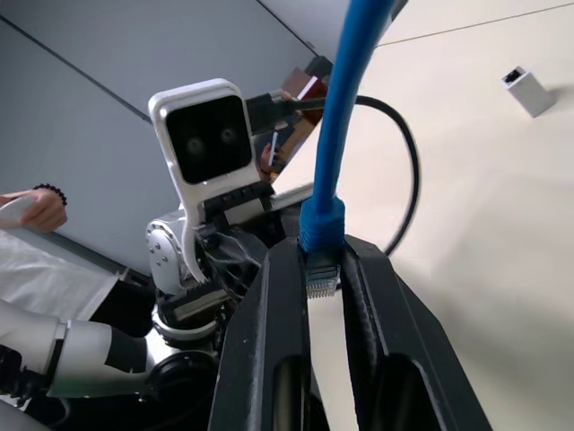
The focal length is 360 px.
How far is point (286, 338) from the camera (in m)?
0.061
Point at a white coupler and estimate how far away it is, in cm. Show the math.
Pixel: (526, 90)
Opposite edges: (510, 71), (546, 111)
Apparent size = √((546 - 510)² + (111 - 71)²) = 54 px
Physical size ≈ 4.0 cm
Distance from the camera = focal length × physical size / apparent size = 360 × 4.0 / 54 = 26.7 cm
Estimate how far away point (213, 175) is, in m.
0.179
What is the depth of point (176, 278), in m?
0.305
